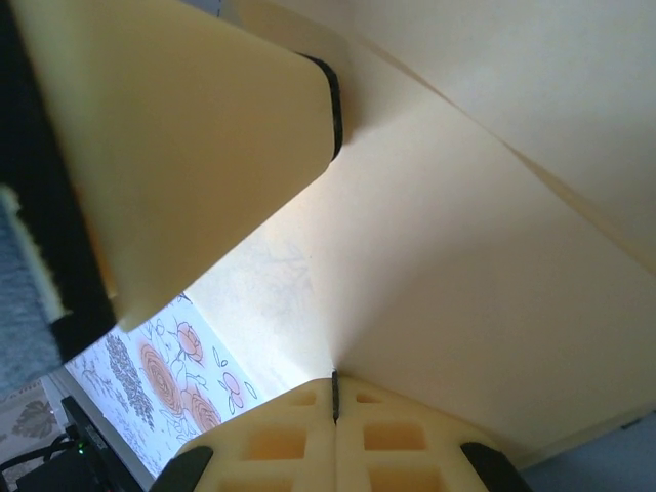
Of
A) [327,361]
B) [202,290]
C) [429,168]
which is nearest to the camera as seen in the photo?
[429,168]

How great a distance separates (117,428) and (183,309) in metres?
0.240

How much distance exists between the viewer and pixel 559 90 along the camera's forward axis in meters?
0.046

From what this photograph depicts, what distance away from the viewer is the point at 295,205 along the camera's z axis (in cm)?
8.4

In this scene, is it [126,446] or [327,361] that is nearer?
[327,361]

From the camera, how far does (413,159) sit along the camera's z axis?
0.203ft

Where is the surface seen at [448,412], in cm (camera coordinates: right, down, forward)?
(2.2, 3.1, 7.3)

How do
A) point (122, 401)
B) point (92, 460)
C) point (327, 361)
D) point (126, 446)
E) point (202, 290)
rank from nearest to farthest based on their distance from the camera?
point (327, 361), point (202, 290), point (122, 401), point (126, 446), point (92, 460)

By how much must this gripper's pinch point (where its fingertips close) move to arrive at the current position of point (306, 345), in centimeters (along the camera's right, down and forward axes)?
(-0.7, -1.1, 0.4)

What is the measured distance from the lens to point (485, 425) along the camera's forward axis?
0.225 feet

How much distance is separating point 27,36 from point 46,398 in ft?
2.581

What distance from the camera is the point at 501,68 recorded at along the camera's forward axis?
0.162 feet

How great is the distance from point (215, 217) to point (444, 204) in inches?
1.35

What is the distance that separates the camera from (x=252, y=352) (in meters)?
0.117

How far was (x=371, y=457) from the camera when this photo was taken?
0.195 feet

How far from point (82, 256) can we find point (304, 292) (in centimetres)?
5.9

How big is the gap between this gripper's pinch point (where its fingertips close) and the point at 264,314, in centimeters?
2.9

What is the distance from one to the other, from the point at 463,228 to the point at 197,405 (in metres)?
0.147

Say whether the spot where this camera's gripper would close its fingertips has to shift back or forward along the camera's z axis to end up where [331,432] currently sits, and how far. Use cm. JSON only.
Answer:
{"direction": "back", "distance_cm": 2.7}

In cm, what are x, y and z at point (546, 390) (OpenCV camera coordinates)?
(3.2, 2.1, 5.9)

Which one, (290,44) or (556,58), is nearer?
(556,58)

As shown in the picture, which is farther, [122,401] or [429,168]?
[122,401]

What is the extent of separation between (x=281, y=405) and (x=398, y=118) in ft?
0.183

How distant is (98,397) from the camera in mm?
325

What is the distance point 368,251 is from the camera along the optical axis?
2.92 inches

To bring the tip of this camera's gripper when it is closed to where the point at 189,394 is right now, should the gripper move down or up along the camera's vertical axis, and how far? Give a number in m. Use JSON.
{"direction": "down", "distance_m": 0.027}

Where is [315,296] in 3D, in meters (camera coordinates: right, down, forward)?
(-0.004, 0.011, 0.089)
